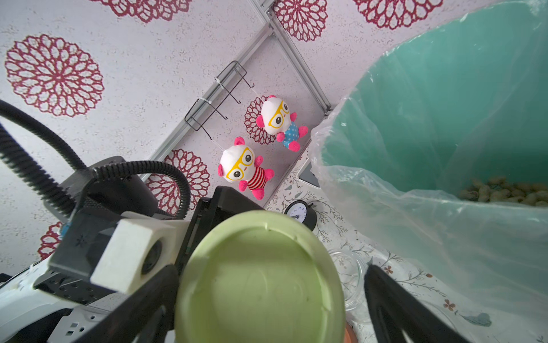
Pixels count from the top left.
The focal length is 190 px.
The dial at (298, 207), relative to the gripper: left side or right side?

For the dial at (298, 207), it's right.

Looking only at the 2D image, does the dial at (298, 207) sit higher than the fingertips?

Yes.

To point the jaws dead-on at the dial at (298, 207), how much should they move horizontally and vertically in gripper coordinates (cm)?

Move the gripper 7.1 centimetres right and 24.3 centimetres down.

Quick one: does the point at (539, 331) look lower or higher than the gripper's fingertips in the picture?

The point at (539, 331) is lower in the picture.

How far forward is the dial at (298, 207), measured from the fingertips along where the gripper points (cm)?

37.0 centimetres forward.

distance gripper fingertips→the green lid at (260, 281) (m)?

approx 0.009 metres

